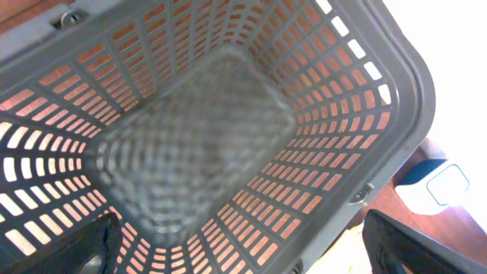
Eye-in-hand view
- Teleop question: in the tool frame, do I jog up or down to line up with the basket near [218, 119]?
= down
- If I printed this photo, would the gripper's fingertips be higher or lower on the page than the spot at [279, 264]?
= Higher.
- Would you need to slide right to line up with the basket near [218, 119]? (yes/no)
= No.
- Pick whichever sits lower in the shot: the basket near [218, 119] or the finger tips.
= The finger tips.
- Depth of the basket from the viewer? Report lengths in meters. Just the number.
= 0.468
